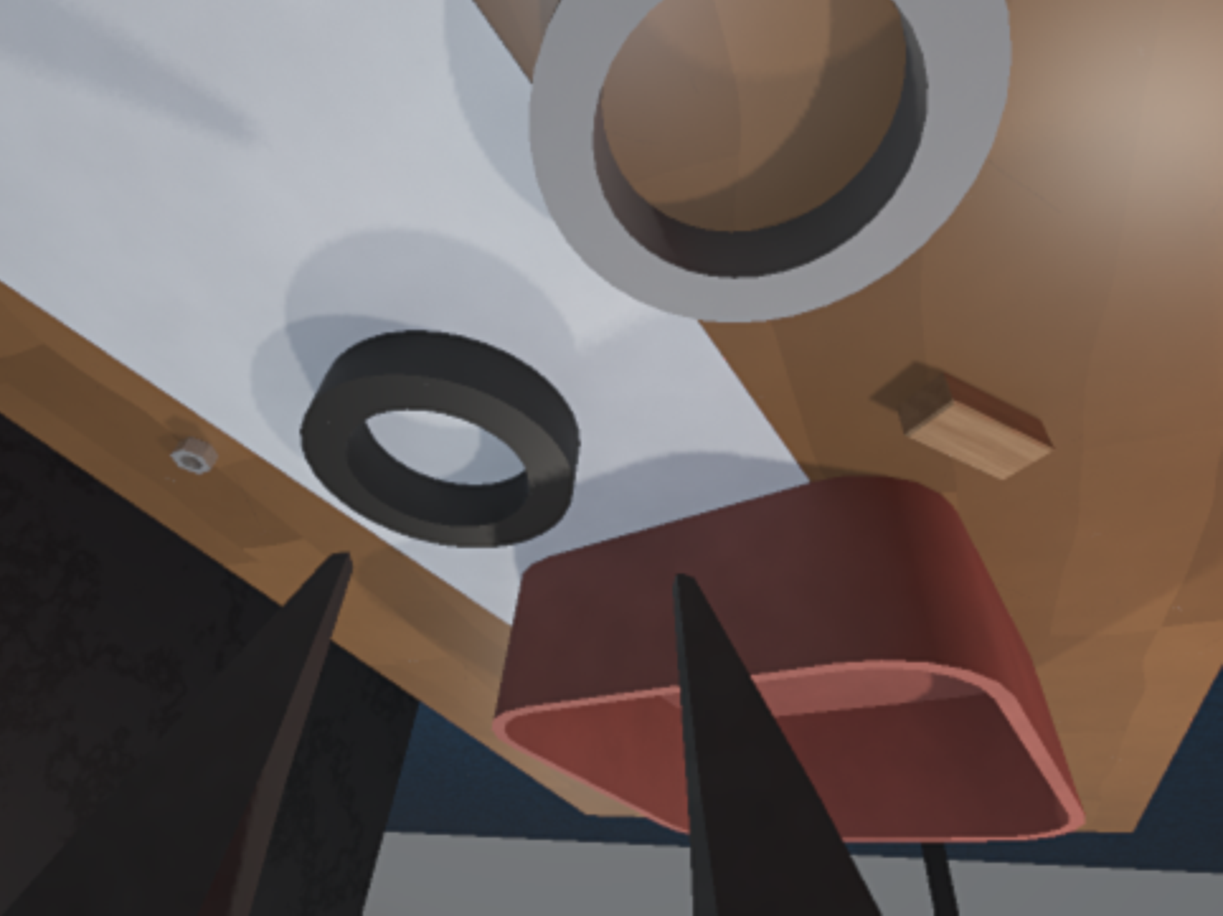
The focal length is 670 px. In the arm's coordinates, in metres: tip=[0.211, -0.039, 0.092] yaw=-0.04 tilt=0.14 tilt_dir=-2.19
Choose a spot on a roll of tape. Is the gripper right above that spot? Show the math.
Roll of tape: pixel (452, 389)
Spot straight below the gripper: (576, 262)
Offset right in the picture ~ -0.038 m
Offset up in the picture ~ -0.042 m
Picture right, in the arm's axes = (cos(yaw), sin(yaw)) = (cos(-0.04), sin(-0.04)) = (0.999, -0.040)
Picture up, in the arm's axes = (-sin(yaw), cos(yaw)) = (0.040, 0.999)
Move = offset right * picture right + offset up * picture up = -0.038 * (0.999, -0.040) + (-0.042) * (0.040, 0.999) = (-0.040, -0.040) m
Target = tip + move = (0.211, -0.039) + (-0.040, -0.040) = (0.171, -0.079) m
Distance to move = sqrt((-0.040)**2 + (-0.040)**2) = 0.057 m
Lined up (within 0.02 m)? 0.057 >= 0.02, so no
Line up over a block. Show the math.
Block: pixel (973, 427)
Spot straight below the gripper: (576, 262)
Offset right in the picture ~ 0.142 m
Offset up in the picture ~ -0.038 m
Picture right, in the arm's axes = (cos(yaw), sin(yaw)) = (cos(-0.04), sin(-0.04)) = (0.999, -0.040)
Picture up, in the arm's axes = (-sin(yaw), cos(yaw)) = (0.040, 0.999)
Move = offset right * picture right + offset up * picture up = 0.142 * (0.999, -0.040) + (-0.038) * (0.040, 0.999) = (0.140, -0.044) m
Target = tip + move = (0.211, -0.039) + (0.140, -0.044) = (0.351, -0.083) m
Distance to move = sqrt(0.140**2 + (-0.044)**2) = 0.147 m
Lined up already (within 0.02 m)? 0.147 >= 0.02, so no
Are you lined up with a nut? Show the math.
Nut: pixel (194, 455)
Spot straight below the gripper: (576, 262)
Offset right in the picture ~ -0.173 m
Offset up in the picture ~ -0.124 m
Picture right, in the arm's axes = (cos(yaw), sin(yaw)) = (cos(-0.04), sin(-0.04)) = (0.999, -0.040)
Picture up, in the arm's axes = (-sin(yaw), cos(yaw)) = (0.040, 0.999)
Move = offset right * picture right + offset up * picture up = -0.173 * (0.999, -0.040) + (-0.124) * (0.040, 0.999) = (-0.178, -0.117) m
Target = tip + move = (0.211, -0.039) + (-0.178, -0.117) = (0.033, -0.156) m
Distance to move = sqrt((-0.178)**2 + (-0.117)**2) = 0.213 m
Lined up (within 0.02 m)? 0.213 >= 0.02, so no
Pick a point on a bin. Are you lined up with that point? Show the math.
Bin: pixel (795, 617)
Spot straight below the gripper: (576, 262)
Offset right in the picture ~ 0.096 m
Offset up in the picture ~ -0.105 m
Picture right, in the arm's axes = (cos(yaw), sin(yaw)) = (cos(-0.04), sin(-0.04)) = (0.999, -0.040)
Picture up, in the arm's axes = (-sin(yaw), cos(yaw)) = (0.040, 0.999)
Move = offset right * picture right + offset up * picture up = 0.096 * (0.999, -0.040) + (-0.105) * (0.040, 0.999) = (0.092, -0.109) m
Target = tip + move = (0.211, -0.039) + (0.092, -0.109) = (0.303, -0.148) m
Distance to move = sqrt(0.092**2 + (-0.109)**2) = 0.143 m
Lined up (within 0.02 m)? 0.143 >= 0.02, so no
